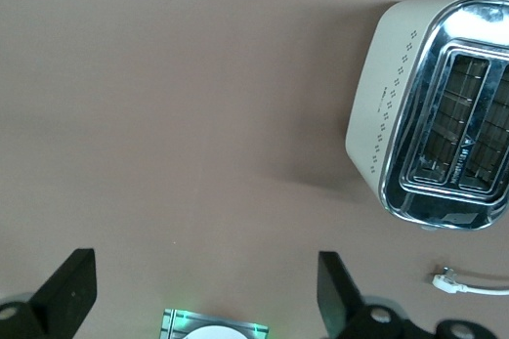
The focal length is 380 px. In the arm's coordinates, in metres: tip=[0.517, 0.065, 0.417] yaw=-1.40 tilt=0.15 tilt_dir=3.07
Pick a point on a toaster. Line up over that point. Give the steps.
Toaster: pixel (444, 137)
Going straight down, the gripper lands at: (235, 88)
Error right in the picture ≈ 0.236 m
Error up in the picture ≈ -0.028 m
Picture right, in the arm's axes = (cos(yaw), sin(yaw)) = (cos(-1.40), sin(-1.40)) = (0.170, -0.985)
Picture up, in the arm's axes = (-sin(yaw), cos(yaw)) = (0.985, 0.170)
Move = error right × picture right + error up × picture up = 0.236 × (0.170, -0.985) + (-0.028) × (0.985, 0.170) = (0.013, -0.237) m
Target = tip + move = (0.517, 0.065) + (0.013, -0.237) = (0.530, -0.172) m
Distance to move = √(0.013² + (-0.237)²) = 0.237 m
Lined up before the move (within 0.02 m)? 0.237 ≥ 0.02, so no
